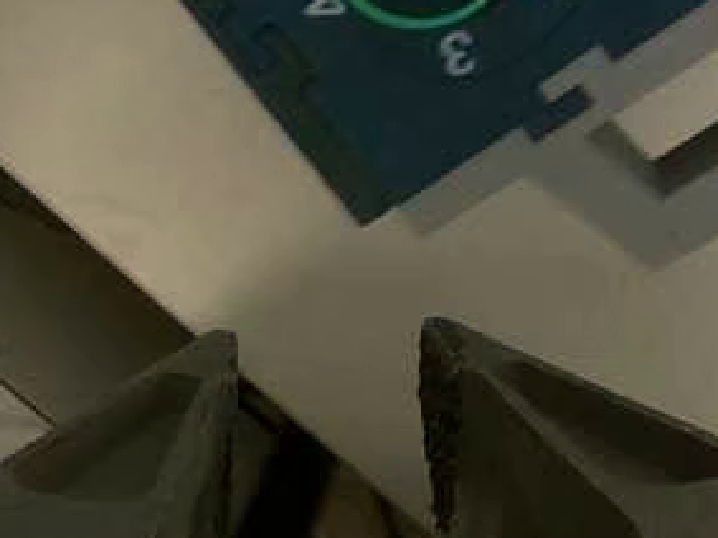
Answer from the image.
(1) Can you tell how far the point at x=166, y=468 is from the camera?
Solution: About 92mm.
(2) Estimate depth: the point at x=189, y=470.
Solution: About 93mm.
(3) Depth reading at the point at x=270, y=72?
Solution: About 256mm.
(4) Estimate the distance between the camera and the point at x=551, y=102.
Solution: About 246mm.
